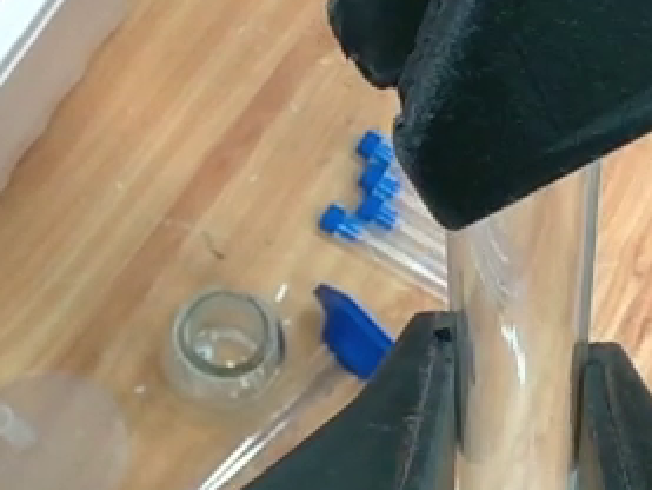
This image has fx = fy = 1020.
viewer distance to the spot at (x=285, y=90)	487 mm
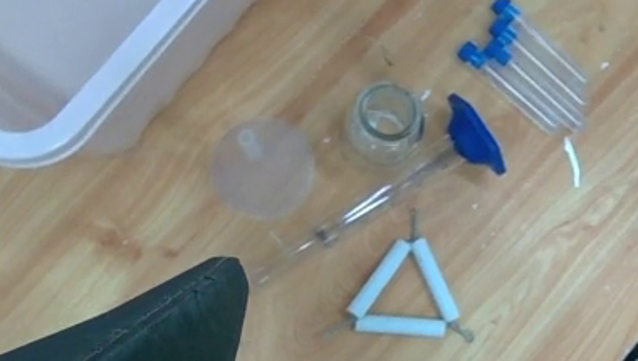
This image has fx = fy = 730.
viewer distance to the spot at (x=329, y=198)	460 mm
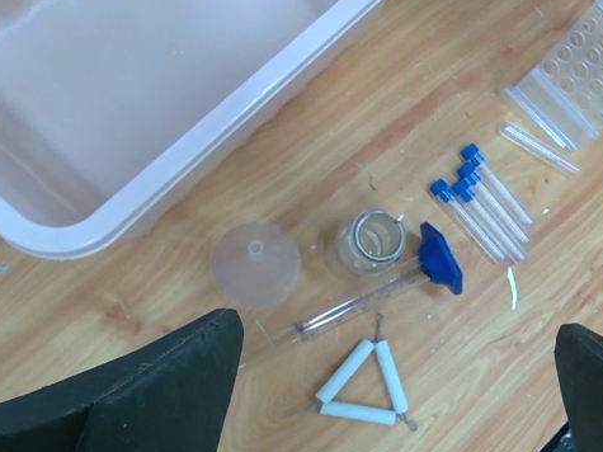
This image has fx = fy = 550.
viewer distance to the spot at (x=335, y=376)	385 mm
